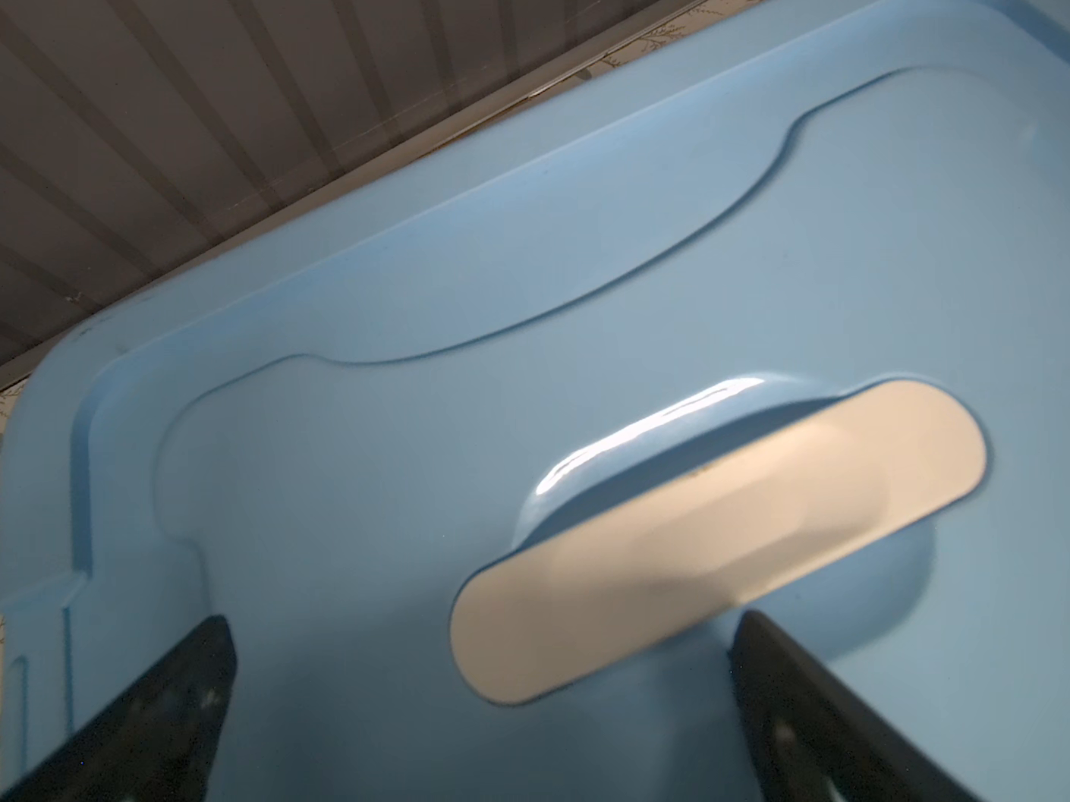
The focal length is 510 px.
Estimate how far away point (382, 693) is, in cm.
10.6
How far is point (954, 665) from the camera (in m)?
0.091
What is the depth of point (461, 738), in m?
0.100
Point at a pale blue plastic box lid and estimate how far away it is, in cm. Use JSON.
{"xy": [897, 179], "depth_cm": 12.8}
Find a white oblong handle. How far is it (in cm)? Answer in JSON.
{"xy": [725, 533], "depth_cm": 10.4}
